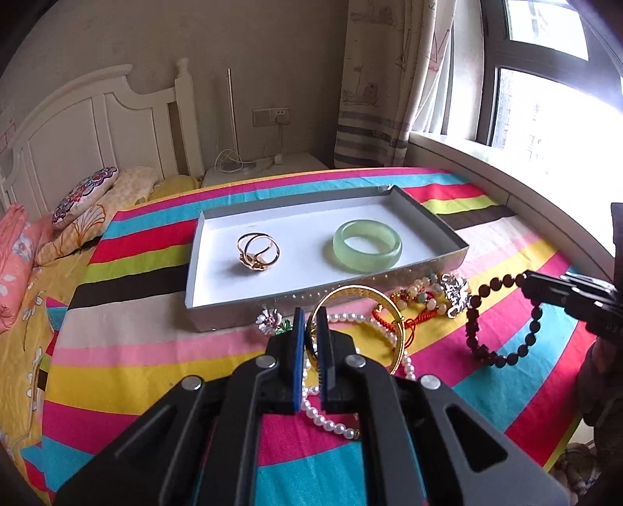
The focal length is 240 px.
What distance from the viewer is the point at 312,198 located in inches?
12.91

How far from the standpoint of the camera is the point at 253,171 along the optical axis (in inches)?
36.18

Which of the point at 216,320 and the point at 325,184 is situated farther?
the point at 325,184

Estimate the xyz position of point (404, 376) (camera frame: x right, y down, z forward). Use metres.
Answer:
(0.070, 0.090, 0.153)

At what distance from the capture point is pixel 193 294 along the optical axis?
0.195 metres

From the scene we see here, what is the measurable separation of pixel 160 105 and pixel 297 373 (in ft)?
3.815

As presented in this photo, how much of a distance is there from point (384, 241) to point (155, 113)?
3.596 ft

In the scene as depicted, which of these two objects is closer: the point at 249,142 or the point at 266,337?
the point at 266,337

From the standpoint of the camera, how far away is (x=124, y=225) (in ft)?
1.096

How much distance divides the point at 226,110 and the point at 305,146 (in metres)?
0.432

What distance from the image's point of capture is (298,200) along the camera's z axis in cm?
32.4

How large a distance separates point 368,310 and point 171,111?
1119mm

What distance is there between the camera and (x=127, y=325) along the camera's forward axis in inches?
7.16

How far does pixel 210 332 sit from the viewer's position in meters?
0.185

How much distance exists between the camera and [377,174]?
18.77 inches

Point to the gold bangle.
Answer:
[360,308]

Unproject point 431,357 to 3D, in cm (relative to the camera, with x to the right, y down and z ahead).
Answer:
(9.8, 8.2, 16.6)

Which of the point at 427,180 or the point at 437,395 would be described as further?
the point at 427,180
